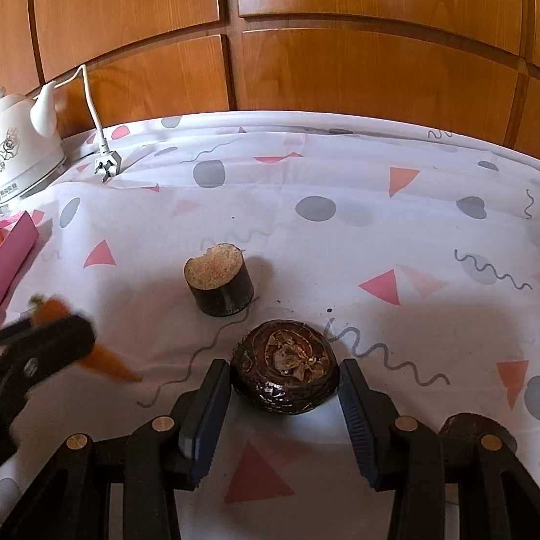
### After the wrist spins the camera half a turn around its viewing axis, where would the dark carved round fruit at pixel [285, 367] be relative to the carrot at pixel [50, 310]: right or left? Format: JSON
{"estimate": "left"}

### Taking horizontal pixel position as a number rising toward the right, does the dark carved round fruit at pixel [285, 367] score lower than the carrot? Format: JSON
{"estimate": "no"}

